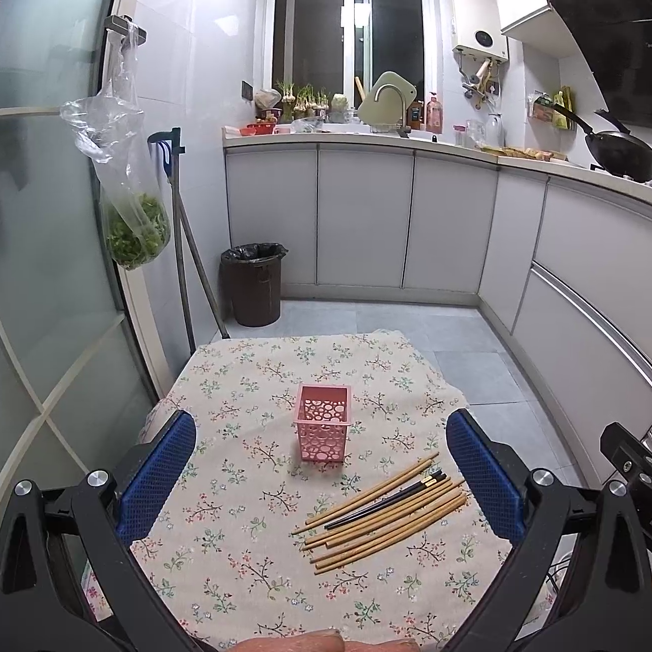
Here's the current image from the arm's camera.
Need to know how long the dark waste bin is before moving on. 0.37 m
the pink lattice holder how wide 0.07 m
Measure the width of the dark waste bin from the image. 0.24 m
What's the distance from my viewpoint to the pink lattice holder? 0.47 m
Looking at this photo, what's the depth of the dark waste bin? 1.15 m
